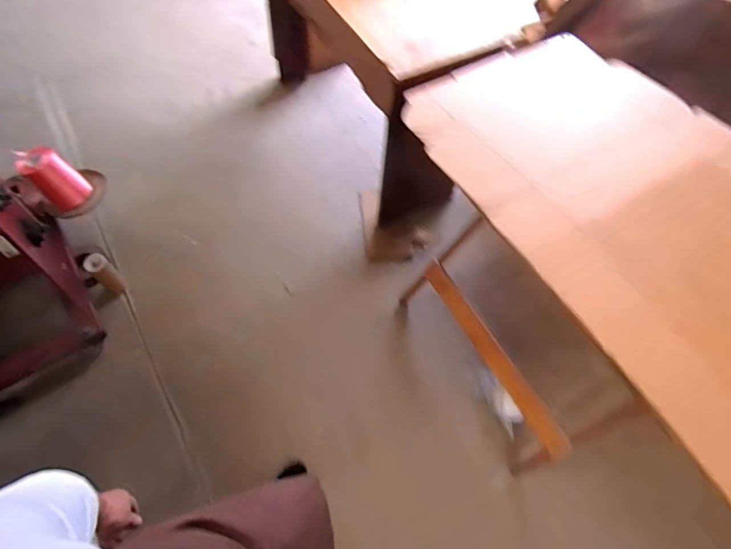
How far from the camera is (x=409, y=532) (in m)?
1.390

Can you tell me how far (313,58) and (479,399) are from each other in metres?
1.761

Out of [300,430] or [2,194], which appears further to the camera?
[300,430]

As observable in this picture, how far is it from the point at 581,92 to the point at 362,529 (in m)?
1.446

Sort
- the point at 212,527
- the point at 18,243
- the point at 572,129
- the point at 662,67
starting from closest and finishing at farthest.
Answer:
the point at 212,527, the point at 572,129, the point at 18,243, the point at 662,67

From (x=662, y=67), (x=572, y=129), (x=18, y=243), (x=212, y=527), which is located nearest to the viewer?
(x=212, y=527)

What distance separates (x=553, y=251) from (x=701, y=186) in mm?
405

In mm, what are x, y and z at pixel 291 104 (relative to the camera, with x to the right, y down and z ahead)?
(-370, -843, 2195)

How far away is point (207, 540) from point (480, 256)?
132.4 centimetres

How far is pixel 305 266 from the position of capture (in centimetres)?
168.6

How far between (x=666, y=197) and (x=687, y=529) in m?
1.015

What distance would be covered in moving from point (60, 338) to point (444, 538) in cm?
142.1

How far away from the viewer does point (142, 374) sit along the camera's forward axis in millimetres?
1444

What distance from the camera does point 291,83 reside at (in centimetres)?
235.1

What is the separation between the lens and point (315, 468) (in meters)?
1.475

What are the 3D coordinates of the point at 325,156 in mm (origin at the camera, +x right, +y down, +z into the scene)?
(-207, -605, 2270)

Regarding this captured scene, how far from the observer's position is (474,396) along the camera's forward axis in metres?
1.486

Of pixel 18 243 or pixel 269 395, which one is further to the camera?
pixel 269 395

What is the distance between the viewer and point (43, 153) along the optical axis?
1490 millimetres

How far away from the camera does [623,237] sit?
902 mm

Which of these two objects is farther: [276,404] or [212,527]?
[276,404]

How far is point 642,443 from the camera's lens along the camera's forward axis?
4.406ft

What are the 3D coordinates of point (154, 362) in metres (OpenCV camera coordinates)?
(-0.699, 0.291, 1.461)
